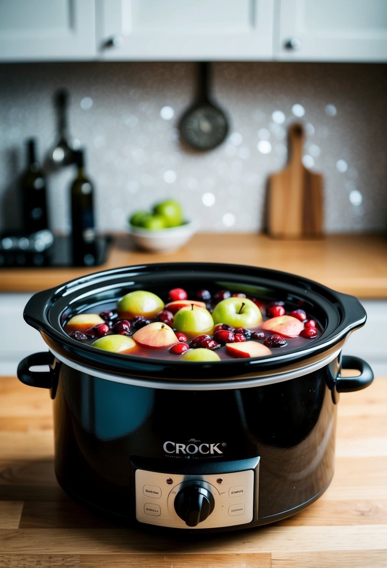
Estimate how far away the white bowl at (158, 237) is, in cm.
213.9
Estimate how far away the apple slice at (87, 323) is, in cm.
86.7
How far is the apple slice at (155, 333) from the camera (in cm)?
80.7
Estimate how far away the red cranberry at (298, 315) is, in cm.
88.0
